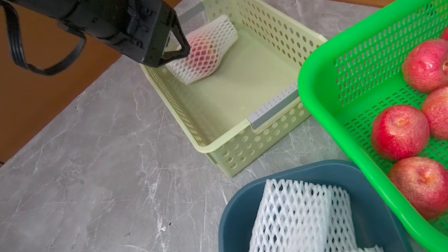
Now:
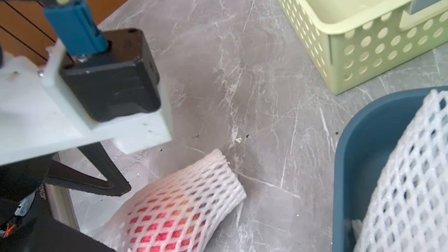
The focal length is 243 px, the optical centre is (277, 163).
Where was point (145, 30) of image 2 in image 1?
[70, 147]
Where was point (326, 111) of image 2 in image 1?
[226, 191]
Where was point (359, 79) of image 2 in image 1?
[244, 164]
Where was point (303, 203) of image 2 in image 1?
out of view
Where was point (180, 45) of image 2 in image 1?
[105, 156]
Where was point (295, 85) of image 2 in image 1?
[202, 175]
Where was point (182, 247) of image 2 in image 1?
out of view
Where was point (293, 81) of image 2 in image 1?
[200, 172]
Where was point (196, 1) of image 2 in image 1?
[115, 116]
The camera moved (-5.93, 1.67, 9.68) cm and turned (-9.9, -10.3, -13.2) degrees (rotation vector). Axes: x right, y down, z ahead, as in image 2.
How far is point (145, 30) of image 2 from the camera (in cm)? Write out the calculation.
In image 1: (70, 147)
Lens distortion: small, but non-square pixels can throw off triangulation
Depth: about 39.7 cm
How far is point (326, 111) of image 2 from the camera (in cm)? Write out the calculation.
In image 1: (226, 191)
Lens distortion: small
Corrected for the turn = (226, 191) rotated by (9.9, 10.3, 13.2) degrees = (270, 142)
Parallax in x = 270 - 326 = -56 px
Pixels from centre = 270 - 277 = -7 px
Depth = (focal length * move right - pixels from centre * move ahead) / parallax = (243 * (-5.93) - (-7) * 9.68) / (-56) = (-1440.99 - (-67.76)) / (-56) = -1373.23 / (-56) = 24.5 cm
